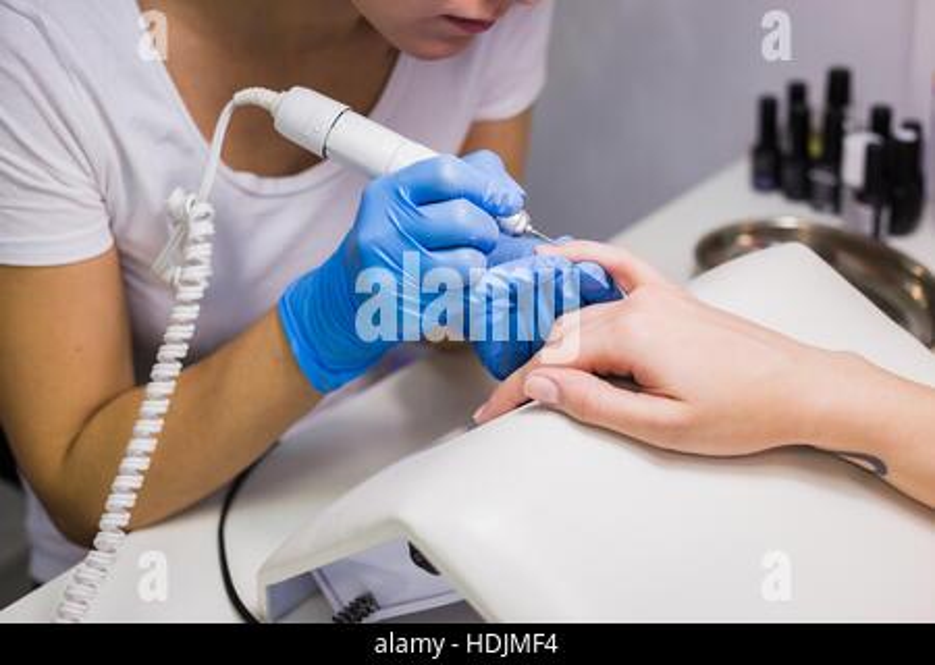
how wide the nail polish bottle near (904, 183) is?
2.5 cm.

Does the coiled cord surpass 3 cm in width?
No.

Measure longest side of the nail polish bottle near (904, 183).
7.7 cm.

closer to camera: the nail polish bottle near (904, 183) or the electric nail drill handpiece?
The electric nail drill handpiece.

Could you tell me the width of the electric nail drill handpiece?
2.7 cm.

What's the 3D distance the coiled cord near (165, 362) to the black cable near (223, 545)?
11.1 cm.

